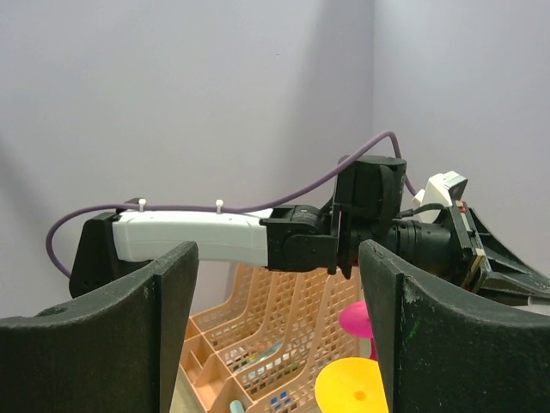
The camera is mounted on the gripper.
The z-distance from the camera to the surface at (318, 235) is 34.6 centimeters.
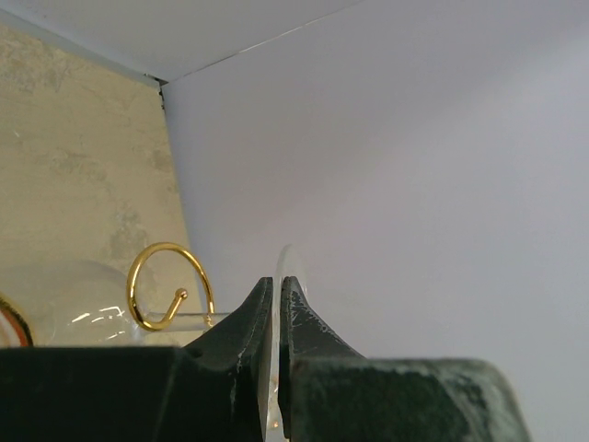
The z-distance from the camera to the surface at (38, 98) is 47.3 centimeters.
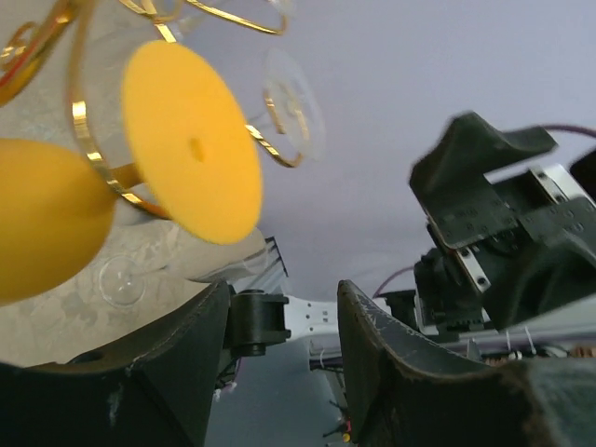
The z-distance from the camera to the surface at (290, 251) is 82.9 centimeters.
